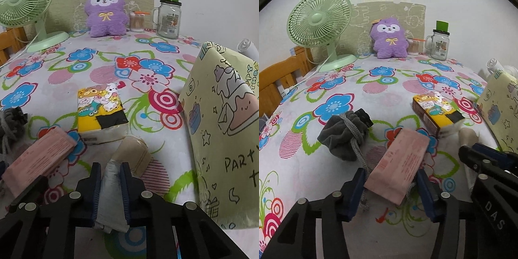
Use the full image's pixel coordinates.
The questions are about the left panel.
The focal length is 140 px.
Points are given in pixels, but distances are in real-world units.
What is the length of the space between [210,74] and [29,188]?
0.183 m

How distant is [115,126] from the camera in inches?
5.48

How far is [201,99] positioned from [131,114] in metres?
0.090

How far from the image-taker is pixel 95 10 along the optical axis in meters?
0.338

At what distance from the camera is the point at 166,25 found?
0.371 m

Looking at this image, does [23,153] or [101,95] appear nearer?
[23,153]

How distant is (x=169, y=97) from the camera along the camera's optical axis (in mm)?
207

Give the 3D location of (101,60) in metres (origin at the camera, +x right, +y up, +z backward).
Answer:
(-0.054, 0.144, -0.274)

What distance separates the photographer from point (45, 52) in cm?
33.4

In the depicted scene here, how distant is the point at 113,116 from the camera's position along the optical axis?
0.481 feet

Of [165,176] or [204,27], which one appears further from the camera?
[204,27]

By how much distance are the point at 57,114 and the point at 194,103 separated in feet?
0.561

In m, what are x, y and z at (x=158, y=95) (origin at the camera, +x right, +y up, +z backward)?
(0.044, 0.049, -0.208)

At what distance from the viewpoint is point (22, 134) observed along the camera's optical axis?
155 millimetres

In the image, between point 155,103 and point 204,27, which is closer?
point 155,103

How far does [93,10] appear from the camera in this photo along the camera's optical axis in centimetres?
33.8

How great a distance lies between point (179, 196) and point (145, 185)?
0.035m
